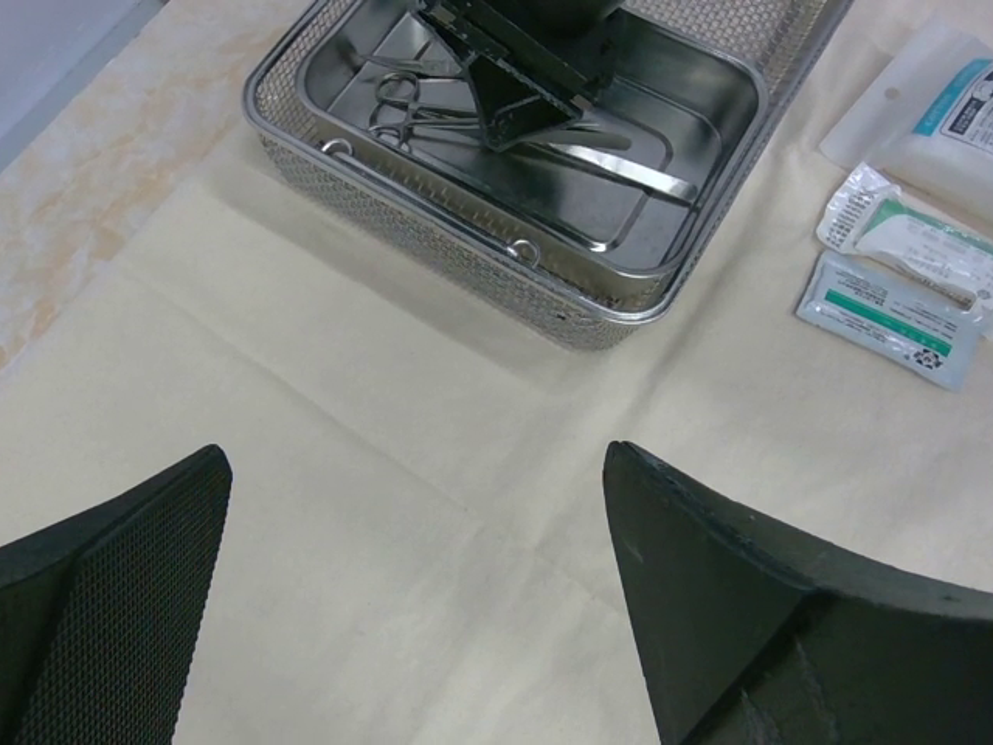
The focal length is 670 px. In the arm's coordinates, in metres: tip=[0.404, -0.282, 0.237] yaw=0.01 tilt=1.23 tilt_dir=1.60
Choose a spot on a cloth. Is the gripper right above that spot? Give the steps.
Cloth: pixel (416, 616)
Where the gripper would land: (437, 553)
Gap right in the picture ≈ -0.010 m
Gap up in the picture ≈ -0.031 m
Picture right, in the arm's axes = (cos(yaw), sin(yaw)) = (cos(0.01), sin(0.01)) = (1.000, 0.010)
Picture up, in the arm's axes = (-sin(yaw), cos(yaw)) = (-0.010, 1.000)
Move = gap right × picture right + gap up × picture up = -0.010 × (1.000, 0.010) + (-0.031) × (-0.010, 1.000) = (-0.010, -0.031) m
Goal = tip + move = (0.404, -0.282) + (-0.010, -0.031) = (0.394, -0.313) m
Length of the move = √((-0.010)² + (-0.031)²) = 0.033 m
Lined up (within 0.02 m)? 0.033 ≥ 0.02, so no
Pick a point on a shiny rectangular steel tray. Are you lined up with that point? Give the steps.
Shiny rectangular steel tray: pixel (768, 34)
Where the gripper would land: (437, 553)
Gap right in the picture ≈ 0.224 m
Gap up in the picture ≈ 0.334 m
Picture right, in the arm's axes = (cos(yaw), sin(yaw)) = (cos(0.01), sin(0.01)) = (1.000, 0.010)
Picture up, in the arm's axes = (-sin(yaw), cos(yaw)) = (-0.010, 1.000)
Move = gap right × picture right + gap up × picture up = 0.224 × (1.000, 0.010) + 0.334 × (-0.010, 1.000) = (0.221, 0.336) m
Goal = tip + move = (0.404, -0.282) + (0.221, 0.336) = (0.625, 0.054) m
Length of the move = √(0.221² + 0.336²) = 0.402 m
Lined up (within 0.02 m)? 0.402 ≥ 0.02, so no
